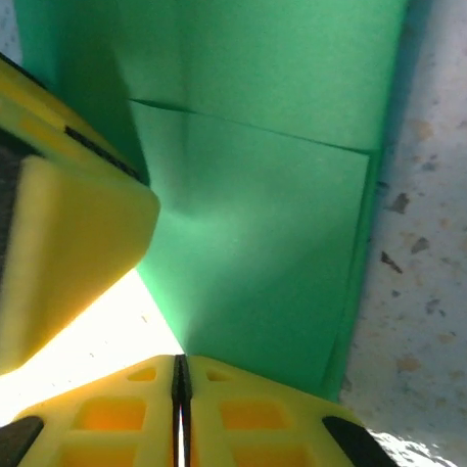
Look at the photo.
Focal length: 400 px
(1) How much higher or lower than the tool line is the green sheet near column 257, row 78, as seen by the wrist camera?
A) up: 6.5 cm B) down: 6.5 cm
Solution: A
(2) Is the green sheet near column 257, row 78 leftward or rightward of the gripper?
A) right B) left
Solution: A
